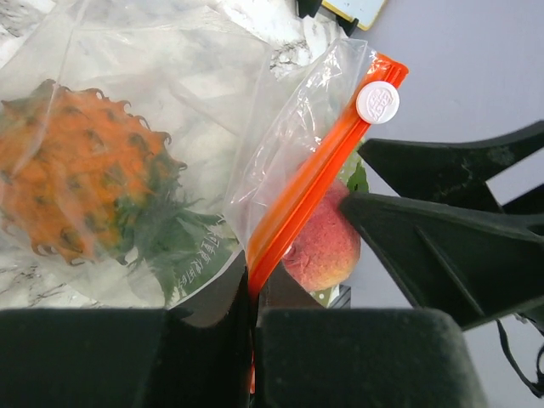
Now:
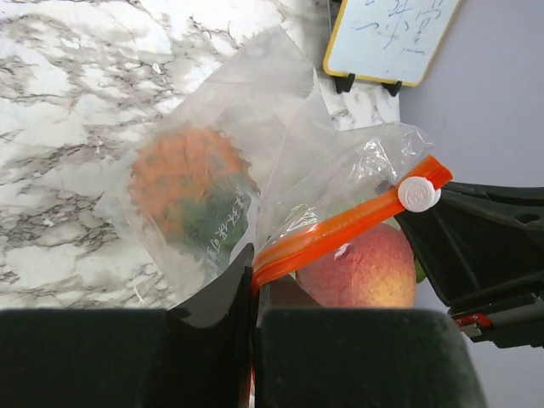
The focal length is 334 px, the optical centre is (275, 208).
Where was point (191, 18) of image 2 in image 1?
out of view
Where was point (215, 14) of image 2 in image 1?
out of view
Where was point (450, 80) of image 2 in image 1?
[399, 28]
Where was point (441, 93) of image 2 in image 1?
[389, 41]
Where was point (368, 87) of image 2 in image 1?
[325, 19]
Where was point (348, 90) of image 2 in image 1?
[312, 14]
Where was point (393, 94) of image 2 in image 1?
[348, 35]
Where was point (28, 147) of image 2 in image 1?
out of view
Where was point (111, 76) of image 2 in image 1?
out of view
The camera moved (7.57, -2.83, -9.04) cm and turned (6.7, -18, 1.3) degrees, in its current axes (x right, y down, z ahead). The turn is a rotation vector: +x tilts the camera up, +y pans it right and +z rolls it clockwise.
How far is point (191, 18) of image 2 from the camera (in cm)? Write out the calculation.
Same point in image 1: out of view, so can't triangulate
Estimated depth ≈ 41.0 cm
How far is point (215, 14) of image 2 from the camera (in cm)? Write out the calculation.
Same point in image 1: out of view, so can't triangulate
Estimated depth ≈ 43.0 cm
